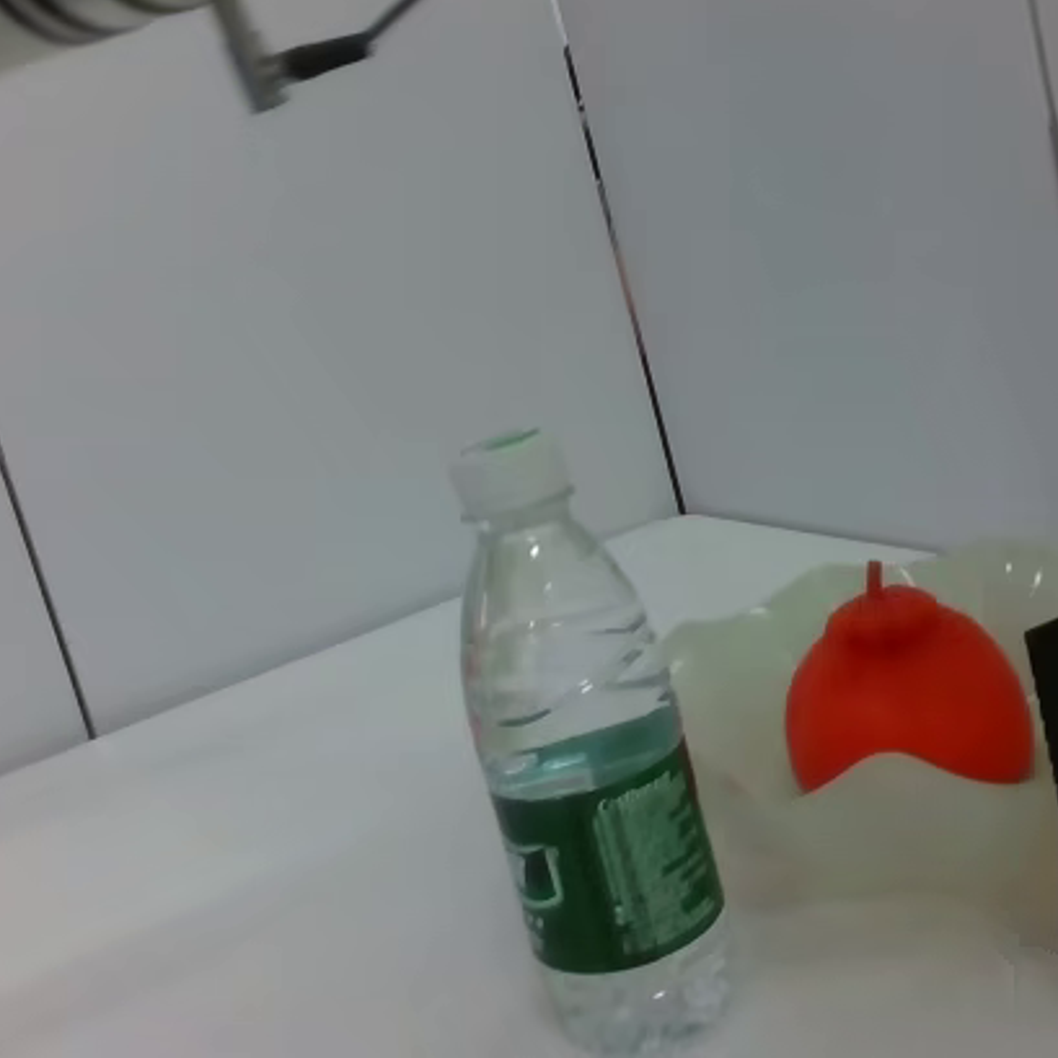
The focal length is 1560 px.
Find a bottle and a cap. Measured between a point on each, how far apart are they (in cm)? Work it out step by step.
Bottle: at (572, 710), depth ≈ 42.6 cm
Cap: at (503, 474), depth ≈ 42.5 cm
Offset in the image plane ≈ 6.7 cm
Depth offset = 42.6 − 42.5 = 0.1 cm
Straight-line distance = √(offset in the image plane² + depth offset²) = √(6.7² + 0.1²) = 6.7 cm
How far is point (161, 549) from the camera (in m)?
0.917
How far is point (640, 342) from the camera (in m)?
1.039
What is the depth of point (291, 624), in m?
0.953
